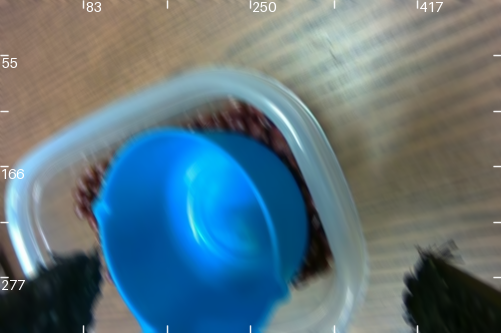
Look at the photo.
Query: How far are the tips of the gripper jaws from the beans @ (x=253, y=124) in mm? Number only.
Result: 63
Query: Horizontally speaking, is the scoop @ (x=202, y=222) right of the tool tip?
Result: no
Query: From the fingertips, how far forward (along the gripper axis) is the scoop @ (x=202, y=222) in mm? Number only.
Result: 67
